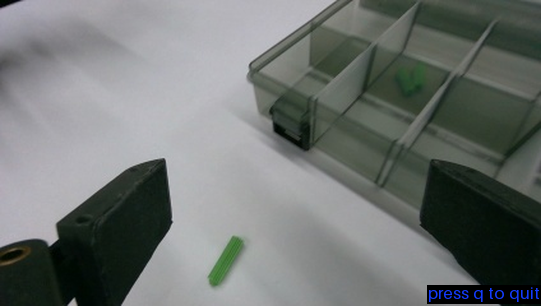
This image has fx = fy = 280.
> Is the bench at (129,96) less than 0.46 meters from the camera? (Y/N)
Y.
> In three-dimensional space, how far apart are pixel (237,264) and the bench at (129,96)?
They're about 0.167 meters apart.
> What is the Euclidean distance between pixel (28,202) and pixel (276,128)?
Around 0.164 meters.
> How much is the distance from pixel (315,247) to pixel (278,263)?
My estimate is 0.020 meters.
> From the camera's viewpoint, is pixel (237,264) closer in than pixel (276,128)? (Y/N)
Y.
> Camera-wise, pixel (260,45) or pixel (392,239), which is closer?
Pixel (392,239) is in front.
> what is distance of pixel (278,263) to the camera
Roughly 0.139 meters from the viewpoint.
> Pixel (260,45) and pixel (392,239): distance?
approx 0.194 meters
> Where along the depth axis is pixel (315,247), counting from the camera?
I'd estimate 0.142 meters.
